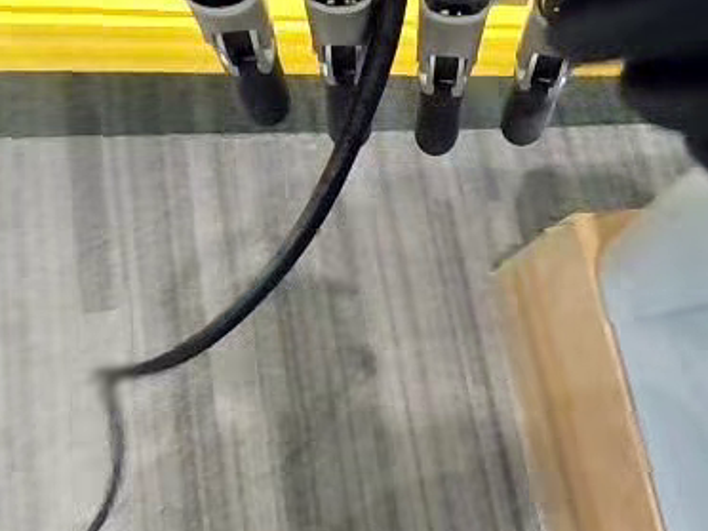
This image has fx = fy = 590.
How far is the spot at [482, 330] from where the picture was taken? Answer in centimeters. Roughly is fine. About 62 cm
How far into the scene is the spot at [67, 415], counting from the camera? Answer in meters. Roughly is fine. About 0.55 m
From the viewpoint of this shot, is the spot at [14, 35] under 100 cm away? Yes
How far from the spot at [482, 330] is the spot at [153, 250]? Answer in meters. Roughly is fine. About 0.34 m
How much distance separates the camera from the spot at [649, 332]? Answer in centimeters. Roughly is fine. About 42 cm
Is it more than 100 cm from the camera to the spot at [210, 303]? No
